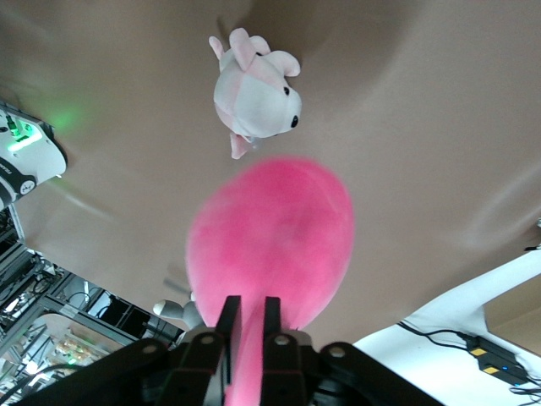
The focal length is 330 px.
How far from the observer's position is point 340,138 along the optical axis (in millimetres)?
553

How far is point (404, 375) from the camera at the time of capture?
3.401 ft

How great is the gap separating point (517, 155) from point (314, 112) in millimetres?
308

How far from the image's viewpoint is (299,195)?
197 millimetres

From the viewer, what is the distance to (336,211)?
19.5cm

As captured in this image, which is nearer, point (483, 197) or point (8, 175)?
point (483, 197)

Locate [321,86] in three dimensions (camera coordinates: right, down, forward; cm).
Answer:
(7.5, -18.5, 50.4)

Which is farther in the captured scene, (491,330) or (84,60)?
(491,330)

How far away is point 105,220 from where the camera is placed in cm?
100.6

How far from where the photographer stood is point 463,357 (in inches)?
34.02

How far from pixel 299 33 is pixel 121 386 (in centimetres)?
47.8

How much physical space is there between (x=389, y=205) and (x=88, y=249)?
3.537ft

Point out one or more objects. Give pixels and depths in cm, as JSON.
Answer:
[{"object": "pink toy", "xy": [275, 236], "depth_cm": 18.2}]

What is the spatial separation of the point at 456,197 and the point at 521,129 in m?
0.14

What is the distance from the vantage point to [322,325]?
0.99 m

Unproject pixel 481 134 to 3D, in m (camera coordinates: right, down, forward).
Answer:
(0.304, -0.104, 0.473)

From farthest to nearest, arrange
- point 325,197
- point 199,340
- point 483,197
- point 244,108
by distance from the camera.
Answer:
point 483,197 > point 244,108 > point 325,197 > point 199,340

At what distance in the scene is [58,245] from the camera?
125.9 centimetres
